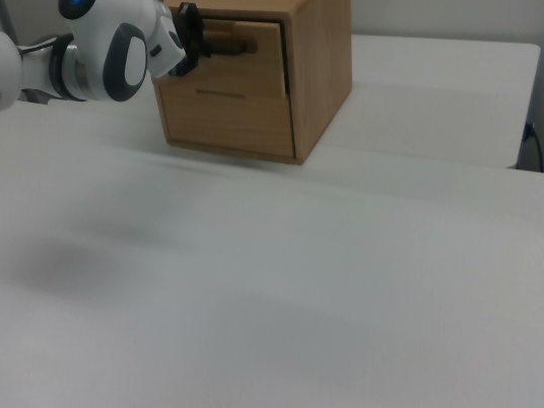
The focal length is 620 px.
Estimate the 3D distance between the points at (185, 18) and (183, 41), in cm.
5.9
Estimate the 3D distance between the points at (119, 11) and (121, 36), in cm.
3.4
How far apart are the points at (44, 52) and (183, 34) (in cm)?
23.4
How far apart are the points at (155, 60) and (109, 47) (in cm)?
11.1
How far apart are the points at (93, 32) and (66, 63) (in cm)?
7.1
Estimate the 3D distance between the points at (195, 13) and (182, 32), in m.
0.084
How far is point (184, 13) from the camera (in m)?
1.078
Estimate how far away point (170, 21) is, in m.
0.977
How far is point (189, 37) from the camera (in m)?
1.094
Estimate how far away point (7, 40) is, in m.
0.713
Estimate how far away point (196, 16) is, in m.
1.099
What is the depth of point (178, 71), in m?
1.088
